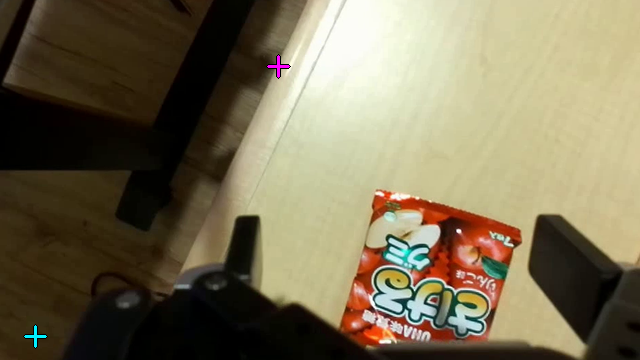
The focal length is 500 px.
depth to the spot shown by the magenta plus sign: 0.35 m.
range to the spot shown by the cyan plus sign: 1.14 m.
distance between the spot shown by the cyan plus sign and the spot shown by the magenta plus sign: 1.11 m.
